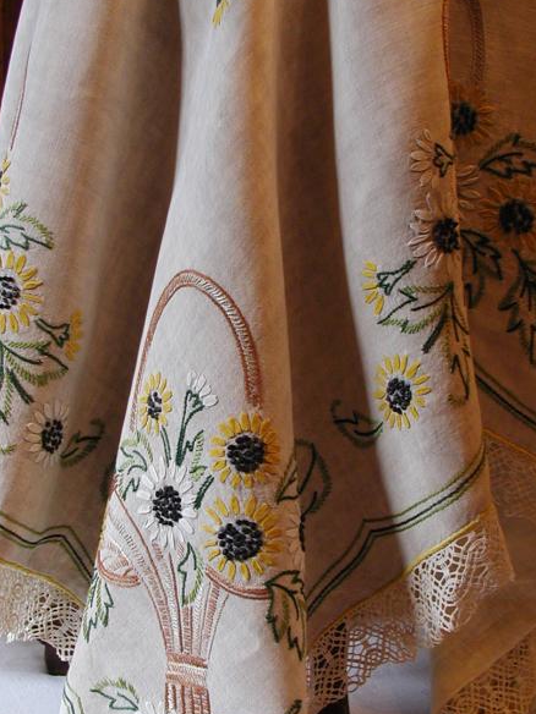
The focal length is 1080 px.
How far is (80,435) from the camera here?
679mm

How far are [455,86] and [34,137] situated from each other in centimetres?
26

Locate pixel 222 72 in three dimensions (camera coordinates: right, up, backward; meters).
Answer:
(-0.02, 0.15, -0.58)

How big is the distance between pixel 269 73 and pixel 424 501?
251mm

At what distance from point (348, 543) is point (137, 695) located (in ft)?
0.51

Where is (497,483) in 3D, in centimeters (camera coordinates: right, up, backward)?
(15, -8, -68)

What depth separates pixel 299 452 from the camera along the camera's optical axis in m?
0.66

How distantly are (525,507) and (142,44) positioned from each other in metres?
0.37

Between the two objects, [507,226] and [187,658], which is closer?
[187,658]

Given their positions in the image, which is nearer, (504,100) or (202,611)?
(202,611)

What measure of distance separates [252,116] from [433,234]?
118 millimetres

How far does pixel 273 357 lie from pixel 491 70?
9.7 inches

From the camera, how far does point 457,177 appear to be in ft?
2.23

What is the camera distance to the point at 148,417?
23.4 inches

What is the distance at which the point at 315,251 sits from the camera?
647mm

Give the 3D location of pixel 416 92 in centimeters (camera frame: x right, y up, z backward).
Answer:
(8, 14, -59)

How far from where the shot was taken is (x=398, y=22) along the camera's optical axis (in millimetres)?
594

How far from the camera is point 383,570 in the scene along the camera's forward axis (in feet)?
2.12

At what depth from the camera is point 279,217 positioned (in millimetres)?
626

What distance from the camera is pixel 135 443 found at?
60 cm

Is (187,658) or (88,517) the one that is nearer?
(187,658)
